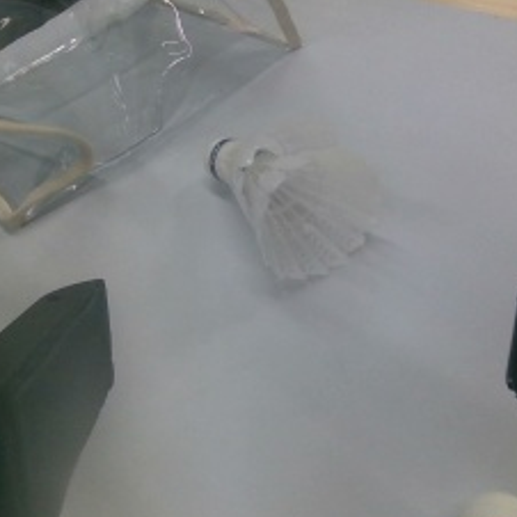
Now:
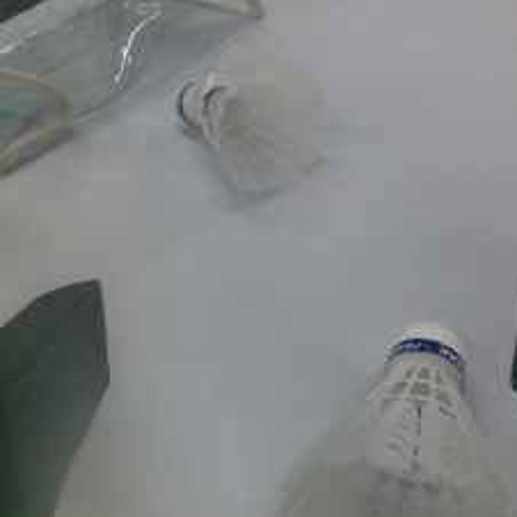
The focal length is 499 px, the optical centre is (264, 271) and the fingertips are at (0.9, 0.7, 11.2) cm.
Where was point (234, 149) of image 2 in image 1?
[272, 223]
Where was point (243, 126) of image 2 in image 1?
[281, 194]
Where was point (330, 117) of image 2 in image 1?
[381, 195]
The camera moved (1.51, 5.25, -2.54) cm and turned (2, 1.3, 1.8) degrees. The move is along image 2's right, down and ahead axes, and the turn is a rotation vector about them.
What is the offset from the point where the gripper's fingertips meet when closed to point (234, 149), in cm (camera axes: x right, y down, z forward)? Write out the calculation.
Same point in image 1: (272, 223)
Lens distortion: small
Without the rotation = (272, 223) rotated by (-2, -1.3, -1.8) degrees = (259, 240)
Shift in y = 240 - 149 = 91 px
Pixels from centre = 240 - 271 = -31 px
Depth = (focal length * move down - pixels from centre * move ahead) / shift = (499 * 5.25 - (-31) * (-2.54)) / 91 = (2619.75 - 78.74) / 91 = 2541.01 / 91 = 27.9 cm
Right of the camera = (x - centre x) * depth / focal length = (234 - 264) * 27.9 / 499 = -1.7 cm
Down from the camera = (y - centre y) * depth / focal length = (149 - 271) * 27.9 / 499 = -6.8 cm
Offset = (right, down, depth) - fingertips = (-1.7, -6.8, 27.9) - (0.9, 0.7, 11.2) = (-2.6, -7.5, 16.7) cm
Would closing now pinch that exact spot? no
